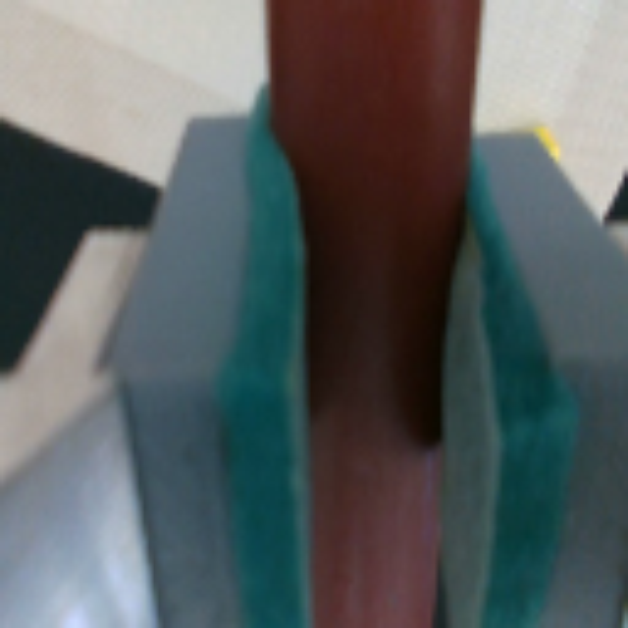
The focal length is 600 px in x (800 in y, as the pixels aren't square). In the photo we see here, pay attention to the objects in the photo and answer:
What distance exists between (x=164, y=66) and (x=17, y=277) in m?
0.116

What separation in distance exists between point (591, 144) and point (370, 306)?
25.5 cm

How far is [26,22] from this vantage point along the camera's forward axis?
0.861 feet

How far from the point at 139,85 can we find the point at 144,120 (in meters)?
0.012

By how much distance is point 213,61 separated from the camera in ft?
0.885

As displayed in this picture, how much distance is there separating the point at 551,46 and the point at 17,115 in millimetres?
245

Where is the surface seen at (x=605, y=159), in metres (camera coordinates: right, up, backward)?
(0.141, 0.058, -0.290)

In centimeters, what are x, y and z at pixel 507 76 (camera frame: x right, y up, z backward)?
(8.9, 8.4, -27.5)

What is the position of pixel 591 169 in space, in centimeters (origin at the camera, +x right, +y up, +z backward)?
(13.5, 5.5, -29.2)

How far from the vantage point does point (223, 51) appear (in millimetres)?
268

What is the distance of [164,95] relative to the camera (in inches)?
10.84

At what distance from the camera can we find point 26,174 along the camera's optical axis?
28.9 cm

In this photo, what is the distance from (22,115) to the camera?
0.912 ft

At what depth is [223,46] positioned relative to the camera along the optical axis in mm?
267

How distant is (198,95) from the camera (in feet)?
0.904

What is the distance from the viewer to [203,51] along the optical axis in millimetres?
268

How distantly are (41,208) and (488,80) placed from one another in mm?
218

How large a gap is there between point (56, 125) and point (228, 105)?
8.0 centimetres
